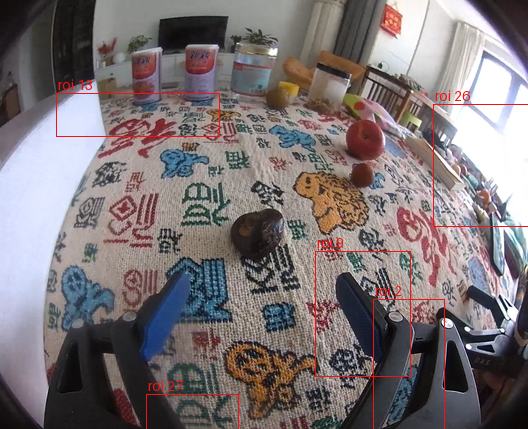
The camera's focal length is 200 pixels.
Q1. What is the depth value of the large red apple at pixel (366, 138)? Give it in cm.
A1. 26.6

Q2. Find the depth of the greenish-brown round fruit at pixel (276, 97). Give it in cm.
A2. 34.8

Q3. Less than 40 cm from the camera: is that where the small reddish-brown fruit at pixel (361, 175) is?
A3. yes

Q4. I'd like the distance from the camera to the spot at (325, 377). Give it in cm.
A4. 10.3

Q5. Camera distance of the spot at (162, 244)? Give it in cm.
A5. 15.0

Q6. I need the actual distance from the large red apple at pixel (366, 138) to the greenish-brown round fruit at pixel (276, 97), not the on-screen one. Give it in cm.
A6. 19.1

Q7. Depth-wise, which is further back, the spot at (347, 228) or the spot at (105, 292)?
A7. spot at (347, 228)

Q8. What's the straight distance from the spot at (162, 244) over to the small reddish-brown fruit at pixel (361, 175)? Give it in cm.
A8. 23.6

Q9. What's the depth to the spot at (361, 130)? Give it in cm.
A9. 26.7

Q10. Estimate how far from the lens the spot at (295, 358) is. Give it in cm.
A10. 11.2

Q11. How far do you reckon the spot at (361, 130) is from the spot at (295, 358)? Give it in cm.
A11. 30.7

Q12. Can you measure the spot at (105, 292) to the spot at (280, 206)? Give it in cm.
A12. 17.4

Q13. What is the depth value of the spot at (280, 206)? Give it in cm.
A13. 19.9

